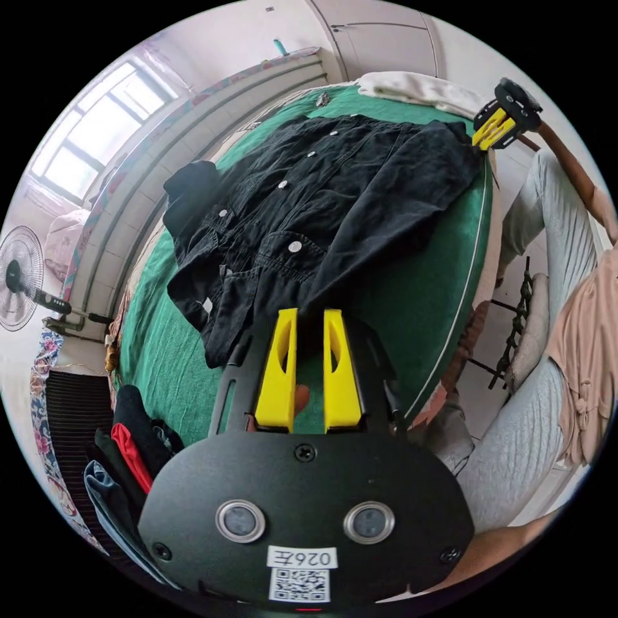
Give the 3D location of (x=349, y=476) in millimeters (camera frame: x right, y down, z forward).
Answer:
(11, 47, 40)

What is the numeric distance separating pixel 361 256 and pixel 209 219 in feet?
1.222

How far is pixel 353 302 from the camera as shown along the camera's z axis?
0.225m

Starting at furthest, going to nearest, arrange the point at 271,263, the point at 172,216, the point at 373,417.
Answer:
the point at 172,216 > the point at 271,263 > the point at 373,417

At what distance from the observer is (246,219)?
0.310 meters

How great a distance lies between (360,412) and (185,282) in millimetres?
372

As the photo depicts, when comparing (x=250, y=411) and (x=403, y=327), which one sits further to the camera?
(x=403, y=327)

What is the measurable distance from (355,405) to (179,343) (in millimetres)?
386

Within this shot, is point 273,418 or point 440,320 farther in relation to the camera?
point 440,320

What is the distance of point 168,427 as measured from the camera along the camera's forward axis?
0.951ft

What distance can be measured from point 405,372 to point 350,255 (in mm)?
150

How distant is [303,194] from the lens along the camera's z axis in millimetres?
275

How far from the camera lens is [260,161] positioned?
342 millimetres

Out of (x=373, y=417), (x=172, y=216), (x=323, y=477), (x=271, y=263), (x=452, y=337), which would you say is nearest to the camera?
(x=323, y=477)

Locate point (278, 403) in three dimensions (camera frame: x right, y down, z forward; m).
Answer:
(-0.013, 0.035, 0.067)

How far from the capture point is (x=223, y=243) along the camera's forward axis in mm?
305

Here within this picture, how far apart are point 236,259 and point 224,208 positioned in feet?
0.580

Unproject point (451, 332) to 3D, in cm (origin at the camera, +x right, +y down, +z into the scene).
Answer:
(16.9, 2.1, 18.0)

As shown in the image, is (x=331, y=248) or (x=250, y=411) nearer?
(x=250, y=411)

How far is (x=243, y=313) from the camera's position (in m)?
0.247

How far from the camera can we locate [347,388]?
0.241 ft

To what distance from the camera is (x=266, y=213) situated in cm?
29.9

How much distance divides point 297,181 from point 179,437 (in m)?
0.590
